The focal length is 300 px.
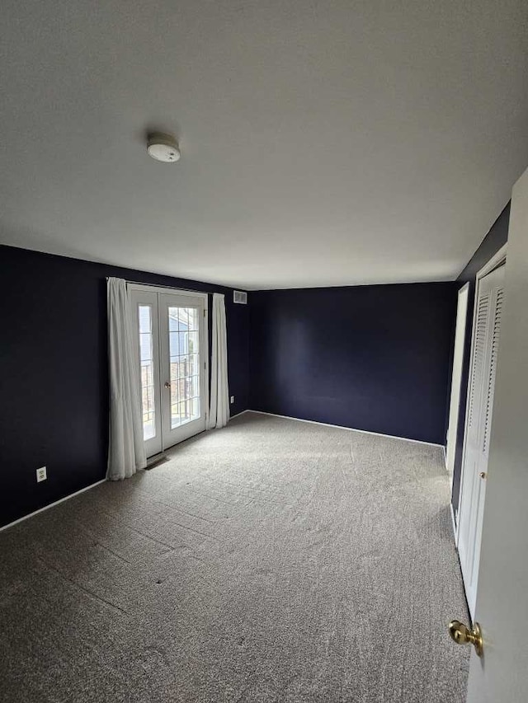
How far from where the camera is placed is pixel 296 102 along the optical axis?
2.61 feet

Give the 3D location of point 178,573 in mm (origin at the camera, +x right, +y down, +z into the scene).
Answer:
(-574, 1493, 2047)

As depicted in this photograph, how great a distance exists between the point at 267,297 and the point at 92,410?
329 centimetres

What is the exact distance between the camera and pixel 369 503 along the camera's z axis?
2855mm

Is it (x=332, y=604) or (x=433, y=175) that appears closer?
(x=433, y=175)

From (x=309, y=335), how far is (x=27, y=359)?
12.2ft

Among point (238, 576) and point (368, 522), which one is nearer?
point (238, 576)

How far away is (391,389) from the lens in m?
4.50

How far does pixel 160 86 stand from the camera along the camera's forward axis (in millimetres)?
748

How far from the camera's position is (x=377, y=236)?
6.58 feet

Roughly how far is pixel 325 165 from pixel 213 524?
265cm

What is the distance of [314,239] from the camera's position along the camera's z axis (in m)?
2.07

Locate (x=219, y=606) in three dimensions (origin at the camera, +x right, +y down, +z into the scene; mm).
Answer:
(-264, 1523, 1817)

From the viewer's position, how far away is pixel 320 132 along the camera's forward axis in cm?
91

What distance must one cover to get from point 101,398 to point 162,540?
1591mm

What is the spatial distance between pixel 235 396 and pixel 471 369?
3.88 meters

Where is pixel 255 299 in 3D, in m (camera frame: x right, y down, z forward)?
(-0.16, -0.94, 5.52)

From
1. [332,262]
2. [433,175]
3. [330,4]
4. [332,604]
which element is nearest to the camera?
[330,4]

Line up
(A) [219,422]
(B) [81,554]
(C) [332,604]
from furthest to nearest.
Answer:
1. (A) [219,422]
2. (B) [81,554]
3. (C) [332,604]

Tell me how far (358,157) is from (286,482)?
9.90 feet

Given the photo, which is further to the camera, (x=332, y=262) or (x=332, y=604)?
(x=332, y=262)

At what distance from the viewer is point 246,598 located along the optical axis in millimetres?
1867

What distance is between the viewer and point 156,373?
12.6 ft
